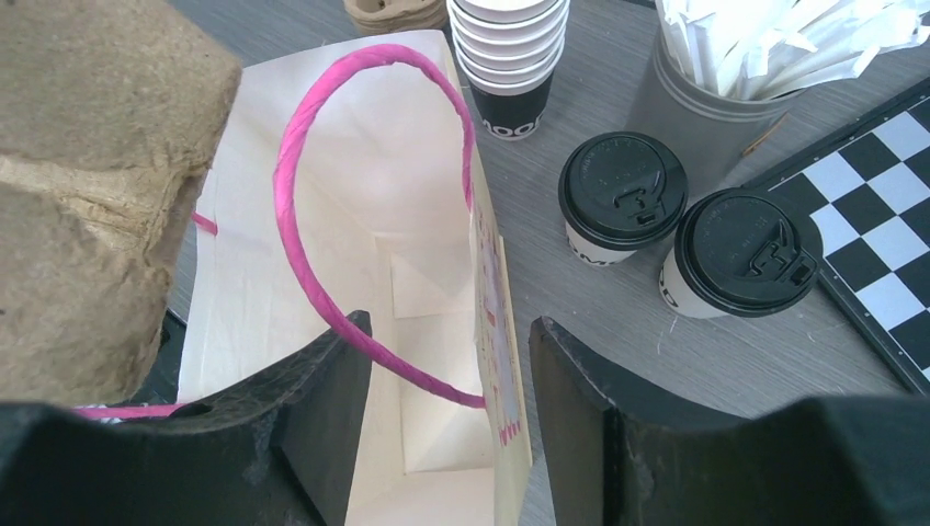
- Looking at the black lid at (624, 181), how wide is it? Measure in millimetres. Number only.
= 85
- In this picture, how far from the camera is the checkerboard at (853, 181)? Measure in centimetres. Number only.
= 40.7
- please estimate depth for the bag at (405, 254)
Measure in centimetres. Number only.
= 46.6
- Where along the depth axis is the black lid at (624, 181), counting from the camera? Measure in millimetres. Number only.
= 335
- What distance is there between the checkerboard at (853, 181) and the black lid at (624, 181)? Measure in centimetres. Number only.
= 23.7
